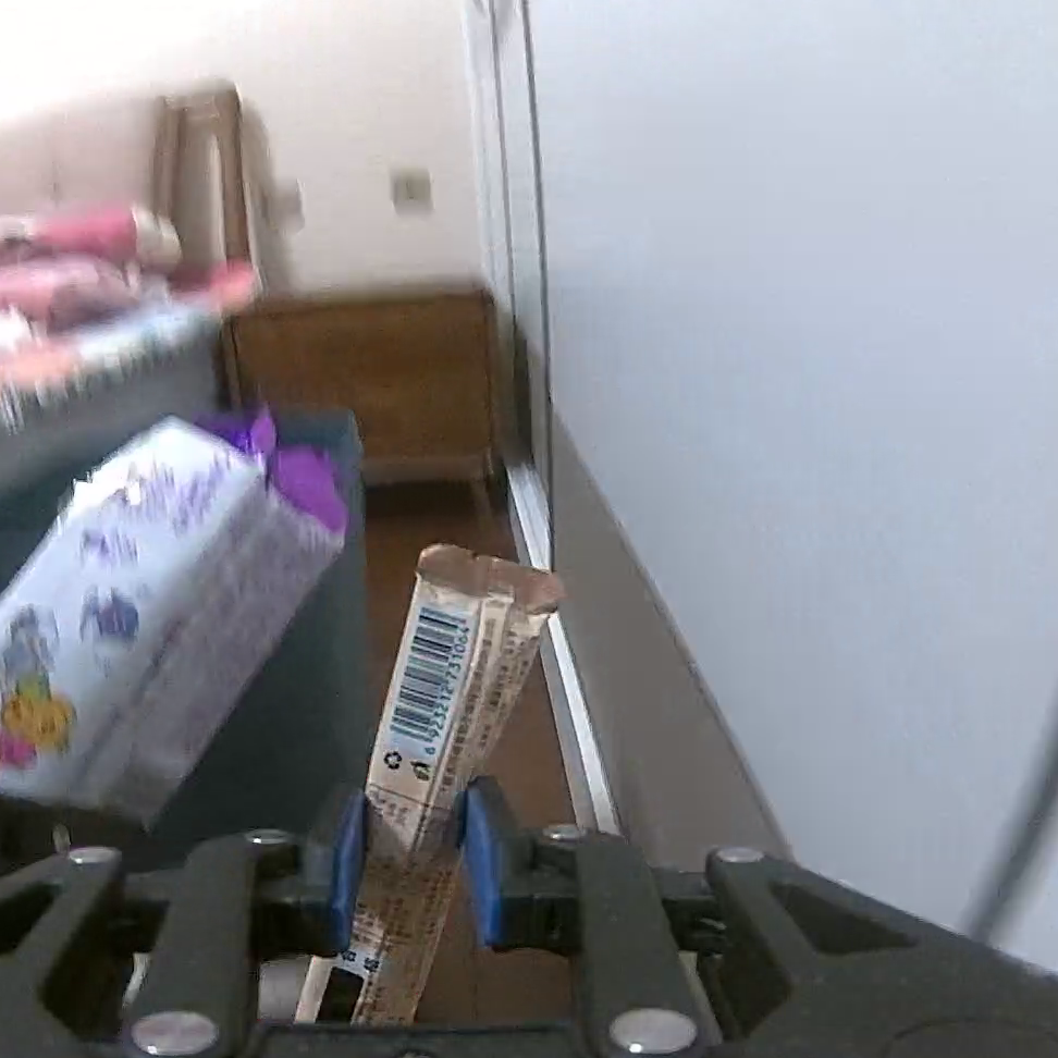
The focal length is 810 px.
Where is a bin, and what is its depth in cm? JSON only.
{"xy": [305, 696], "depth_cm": 37.4}
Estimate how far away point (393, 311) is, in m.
1.277
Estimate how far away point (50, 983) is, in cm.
6.1
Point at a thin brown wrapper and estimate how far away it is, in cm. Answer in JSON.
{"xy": [453, 674], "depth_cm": 13.0}
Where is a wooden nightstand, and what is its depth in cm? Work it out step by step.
Location: (371, 370)
Edges: (269, 406), (511, 396)
Size in pixels = √((511 - 269)² + (406 - 396)²) = 242 px
Physical size ≈ 42.0 cm
Distance = focal length × physical size / size in pixels = 810 × 42.0 / 242 = 140.6 cm
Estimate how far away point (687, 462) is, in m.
0.389
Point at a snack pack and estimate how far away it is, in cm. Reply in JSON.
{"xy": [131, 632], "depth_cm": 19.1}
